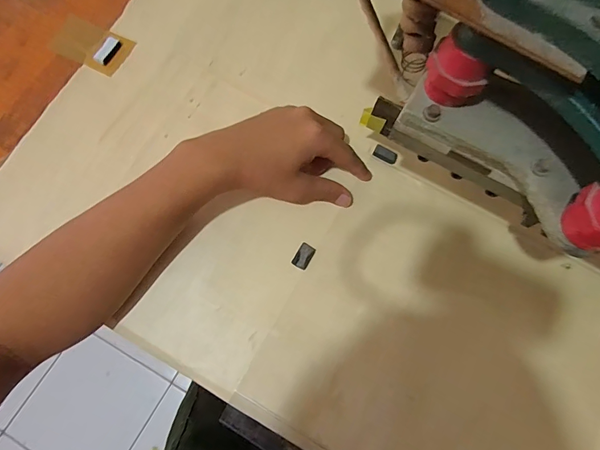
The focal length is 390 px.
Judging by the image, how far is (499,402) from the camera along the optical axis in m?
0.342

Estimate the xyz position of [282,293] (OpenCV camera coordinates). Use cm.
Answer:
(-1.5, 6.2, 35.9)

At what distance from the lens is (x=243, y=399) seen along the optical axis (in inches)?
13.38

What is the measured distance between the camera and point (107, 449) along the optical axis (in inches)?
41.29

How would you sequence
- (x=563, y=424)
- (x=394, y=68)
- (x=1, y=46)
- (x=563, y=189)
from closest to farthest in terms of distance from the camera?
(x=563, y=189), (x=394, y=68), (x=563, y=424), (x=1, y=46)

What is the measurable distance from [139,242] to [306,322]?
157 millimetres

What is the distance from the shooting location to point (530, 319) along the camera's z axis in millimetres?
357

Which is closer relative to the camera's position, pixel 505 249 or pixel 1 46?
pixel 505 249

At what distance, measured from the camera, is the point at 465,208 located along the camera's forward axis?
0.382 meters

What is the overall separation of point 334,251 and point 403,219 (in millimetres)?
75

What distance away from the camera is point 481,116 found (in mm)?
265

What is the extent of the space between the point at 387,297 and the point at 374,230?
6.4 centimetres

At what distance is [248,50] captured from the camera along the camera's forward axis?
43.3 cm

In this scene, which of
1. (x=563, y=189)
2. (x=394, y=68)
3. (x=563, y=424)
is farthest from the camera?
(x=563, y=424)

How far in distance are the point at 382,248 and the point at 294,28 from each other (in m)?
0.270

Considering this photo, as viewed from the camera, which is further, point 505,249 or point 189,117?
point 189,117

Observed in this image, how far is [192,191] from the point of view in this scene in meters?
0.309

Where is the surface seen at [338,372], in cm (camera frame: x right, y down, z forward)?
(3.4, 12.9, 34.5)

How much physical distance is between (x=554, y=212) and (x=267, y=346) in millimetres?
244

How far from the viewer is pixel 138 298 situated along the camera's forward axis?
1.167 ft

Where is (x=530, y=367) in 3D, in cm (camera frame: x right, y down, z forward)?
(20.5, 12.6, 34.8)

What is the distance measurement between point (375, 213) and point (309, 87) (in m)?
0.163

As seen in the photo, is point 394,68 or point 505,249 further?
point 505,249
